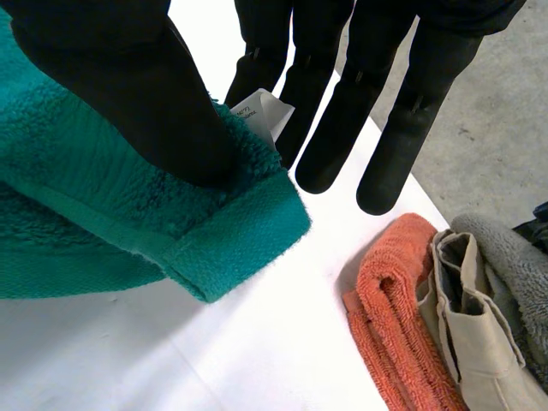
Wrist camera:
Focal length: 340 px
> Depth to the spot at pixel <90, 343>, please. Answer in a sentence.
It's roughly 13.9 centimetres from the lens.
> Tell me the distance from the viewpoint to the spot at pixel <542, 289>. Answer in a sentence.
I'd say 21.5 centimetres.
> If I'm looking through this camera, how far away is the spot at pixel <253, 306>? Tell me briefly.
Approximately 20.5 centimetres.
